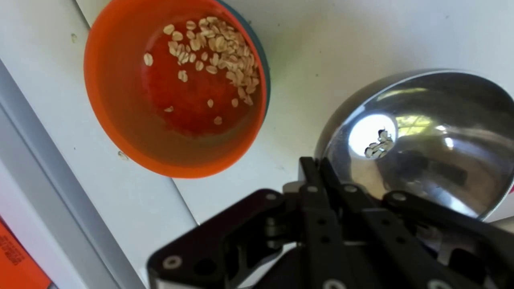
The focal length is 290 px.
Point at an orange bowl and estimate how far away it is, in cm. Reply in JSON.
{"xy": [121, 132], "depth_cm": 20.2}
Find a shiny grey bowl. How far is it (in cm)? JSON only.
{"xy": [449, 161], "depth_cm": 18.4}
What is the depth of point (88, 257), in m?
0.340
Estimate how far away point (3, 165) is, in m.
0.288
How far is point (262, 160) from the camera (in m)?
0.253
